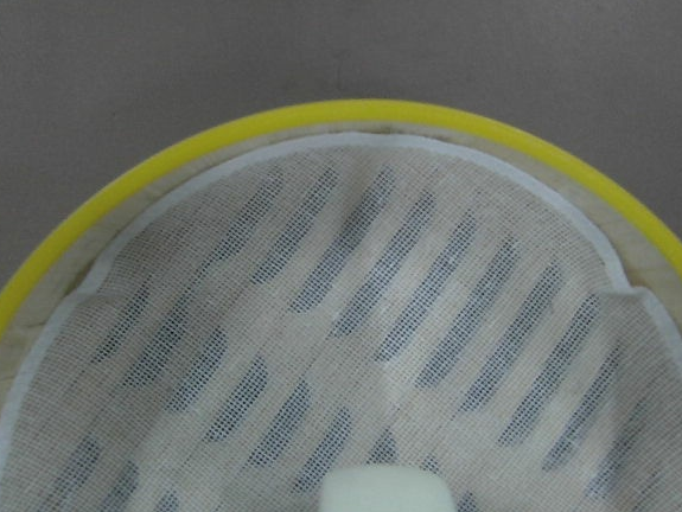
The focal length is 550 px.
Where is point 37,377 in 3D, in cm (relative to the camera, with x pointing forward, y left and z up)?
(16.4, 9.0, -3.6)

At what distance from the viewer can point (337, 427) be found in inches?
7.01

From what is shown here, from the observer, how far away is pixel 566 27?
209 mm

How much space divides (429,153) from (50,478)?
152mm

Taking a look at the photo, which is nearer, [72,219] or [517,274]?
[72,219]

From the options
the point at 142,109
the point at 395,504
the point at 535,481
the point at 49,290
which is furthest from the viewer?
the point at 142,109

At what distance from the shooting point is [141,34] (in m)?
0.206

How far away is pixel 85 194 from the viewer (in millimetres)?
202

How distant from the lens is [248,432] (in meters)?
0.177

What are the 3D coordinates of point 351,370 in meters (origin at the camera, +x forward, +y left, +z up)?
(0.179, -0.003, -0.037)

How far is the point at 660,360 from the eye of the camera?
0.166 m

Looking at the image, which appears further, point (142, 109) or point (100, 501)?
point (142, 109)

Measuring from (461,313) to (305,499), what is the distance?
0.256 feet

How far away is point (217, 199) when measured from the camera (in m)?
0.171

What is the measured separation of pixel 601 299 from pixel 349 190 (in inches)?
3.42

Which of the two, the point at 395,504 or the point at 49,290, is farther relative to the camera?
the point at 49,290

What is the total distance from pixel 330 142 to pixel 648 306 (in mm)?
108

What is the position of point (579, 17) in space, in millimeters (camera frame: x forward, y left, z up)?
(209, -91, 91)

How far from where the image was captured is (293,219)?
179 mm

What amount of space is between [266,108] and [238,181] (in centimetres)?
4.7

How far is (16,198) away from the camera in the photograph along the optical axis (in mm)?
202

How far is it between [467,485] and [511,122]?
12.9cm

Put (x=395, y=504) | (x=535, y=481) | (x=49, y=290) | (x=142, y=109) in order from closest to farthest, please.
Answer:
(x=395, y=504)
(x=49, y=290)
(x=535, y=481)
(x=142, y=109)
